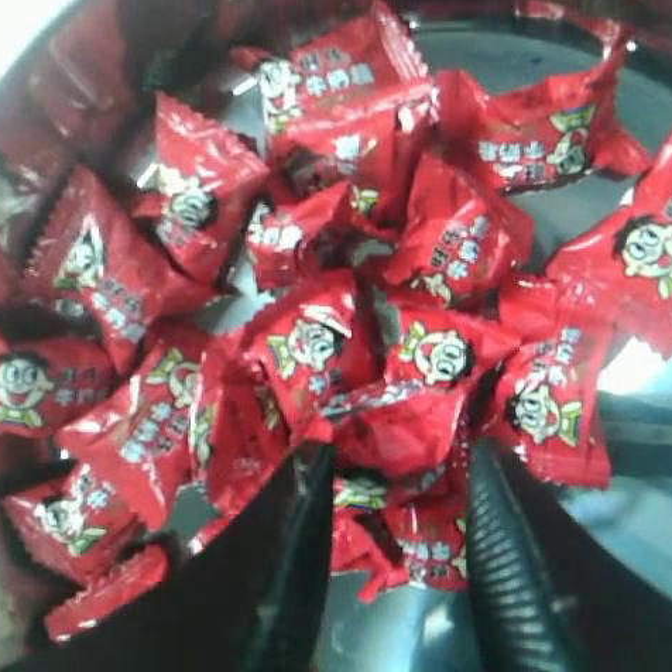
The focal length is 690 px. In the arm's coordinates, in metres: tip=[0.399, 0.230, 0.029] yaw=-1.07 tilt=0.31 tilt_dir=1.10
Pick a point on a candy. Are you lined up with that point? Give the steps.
Candy: at (24, 388)
Going straight down, the gripper lands at: (416, 463)
Gap right in the picture ≈ -0.084 m
Gap up in the picture ≈ 0.009 m
Picture right, in the arm's axes = (cos(yaw), sin(yaw)) = (cos(-1.07), sin(-1.07)) = (0.480, -0.877)
Picture up, in the arm's axes = (-sin(yaw), cos(yaw)) = (0.877, 0.480)
Move = gap right × picture right + gap up × picture up = -0.084 × (0.480, -0.877) + 0.009 × (0.877, 0.480) = (-0.032, 0.078) m
Goal = tip + move = (0.399, 0.230) + (-0.032, 0.078) = (0.367, 0.308) m
Length of the move = √((-0.032)² + 0.078²) = 0.084 m
Lined up (within 0.02 m)? 0.084 ≥ 0.02, so no
